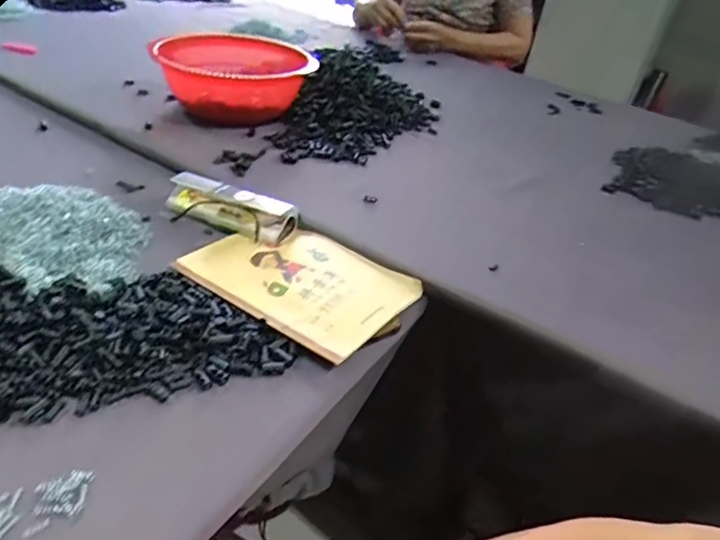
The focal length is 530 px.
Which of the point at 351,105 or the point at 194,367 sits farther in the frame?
the point at 351,105

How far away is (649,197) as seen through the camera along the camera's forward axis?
79.2 cm

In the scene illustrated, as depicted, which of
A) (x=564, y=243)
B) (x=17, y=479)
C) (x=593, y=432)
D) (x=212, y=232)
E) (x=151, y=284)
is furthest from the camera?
(x=564, y=243)

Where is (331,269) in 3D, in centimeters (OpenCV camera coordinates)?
(-2.9, 0.0, 53.9)

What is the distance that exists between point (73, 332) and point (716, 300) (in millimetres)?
892

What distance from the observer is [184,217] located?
611mm

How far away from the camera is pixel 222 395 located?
1.353 ft

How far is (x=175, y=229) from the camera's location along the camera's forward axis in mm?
603

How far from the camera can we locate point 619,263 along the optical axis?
831 millimetres

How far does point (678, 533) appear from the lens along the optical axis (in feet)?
1.024

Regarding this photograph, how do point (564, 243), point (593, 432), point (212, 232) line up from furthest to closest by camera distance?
point (564, 243) > point (212, 232) > point (593, 432)

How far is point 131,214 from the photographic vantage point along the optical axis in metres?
0.587

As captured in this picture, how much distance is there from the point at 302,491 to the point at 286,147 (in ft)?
1.584

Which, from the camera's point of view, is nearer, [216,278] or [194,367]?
[194,367]

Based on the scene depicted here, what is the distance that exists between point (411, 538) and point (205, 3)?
1533 mm

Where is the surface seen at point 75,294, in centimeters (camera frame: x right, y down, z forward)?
(-24.2, 2.1, 44.9)

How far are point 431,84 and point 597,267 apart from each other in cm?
69.7

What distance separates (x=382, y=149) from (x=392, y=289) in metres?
0.342

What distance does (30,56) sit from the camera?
3.276ft

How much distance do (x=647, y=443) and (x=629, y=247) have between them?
375 millimetres

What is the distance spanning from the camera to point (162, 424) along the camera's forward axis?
0.389 meters

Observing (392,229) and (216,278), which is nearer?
(216,278)

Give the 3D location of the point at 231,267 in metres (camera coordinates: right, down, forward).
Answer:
(-0.127, -0.003, 0.524)
